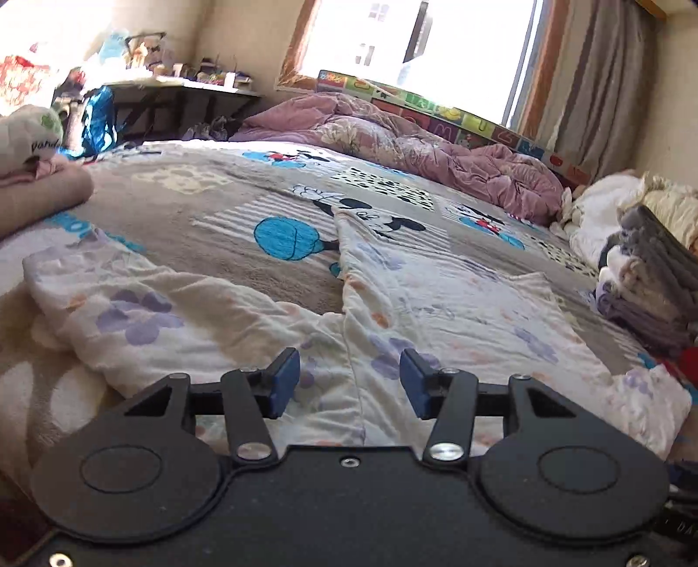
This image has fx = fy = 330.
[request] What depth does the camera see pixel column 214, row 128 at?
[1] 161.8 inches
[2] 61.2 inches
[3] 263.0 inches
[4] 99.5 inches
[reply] 2
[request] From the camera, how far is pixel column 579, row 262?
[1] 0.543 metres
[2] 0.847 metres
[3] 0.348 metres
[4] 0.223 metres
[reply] 2
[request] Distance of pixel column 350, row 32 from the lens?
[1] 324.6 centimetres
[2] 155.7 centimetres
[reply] 2
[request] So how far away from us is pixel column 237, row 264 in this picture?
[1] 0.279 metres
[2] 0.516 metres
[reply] 1
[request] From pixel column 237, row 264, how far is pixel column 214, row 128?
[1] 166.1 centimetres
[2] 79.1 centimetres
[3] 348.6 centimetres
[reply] 1
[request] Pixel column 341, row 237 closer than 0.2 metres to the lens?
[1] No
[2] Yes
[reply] 1
